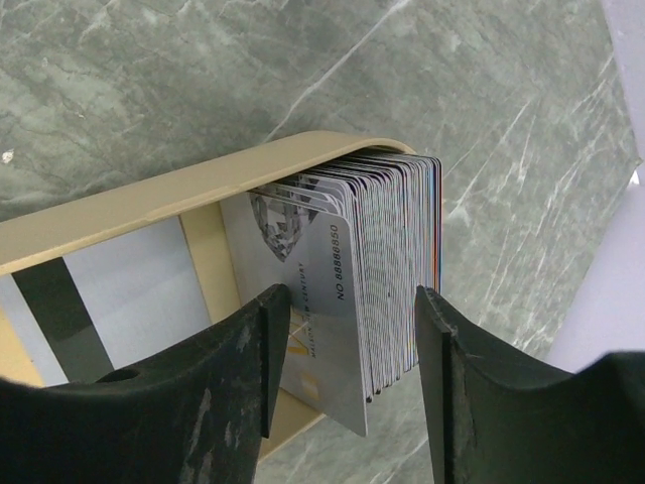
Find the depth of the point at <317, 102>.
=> It's about 18.3 cm away.
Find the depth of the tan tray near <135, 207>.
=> It's about 12.3 cm away.
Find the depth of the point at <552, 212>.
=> It's about 34.5 cm away.
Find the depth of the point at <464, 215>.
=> It's about 26.9 cm away.
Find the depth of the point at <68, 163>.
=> It's about 13.9 cm away.
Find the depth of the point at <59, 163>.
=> It's about 13.8 cm away.
